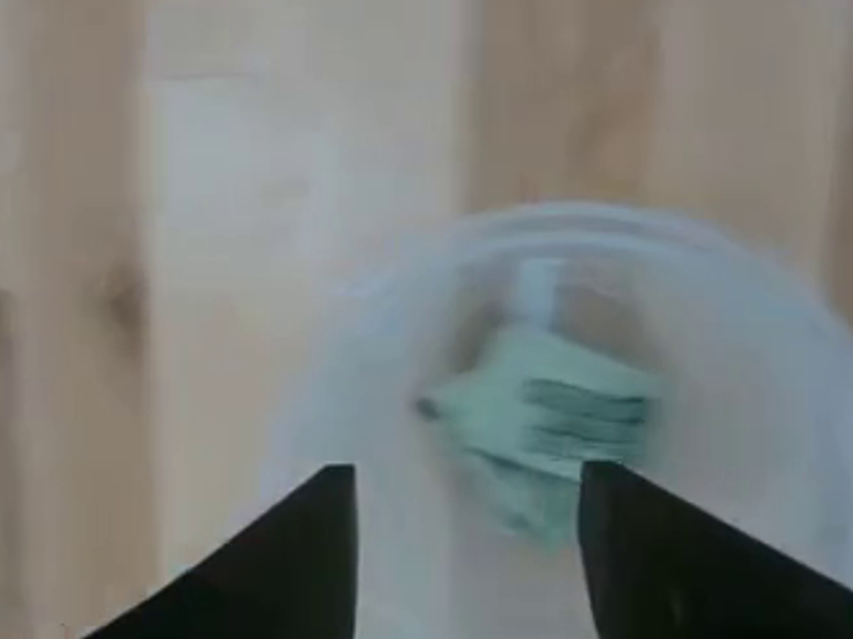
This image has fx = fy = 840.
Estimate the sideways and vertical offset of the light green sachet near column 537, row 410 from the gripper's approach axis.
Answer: 2.5 cm right; 3.3 cm down
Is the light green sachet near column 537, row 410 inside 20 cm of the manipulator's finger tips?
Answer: yep
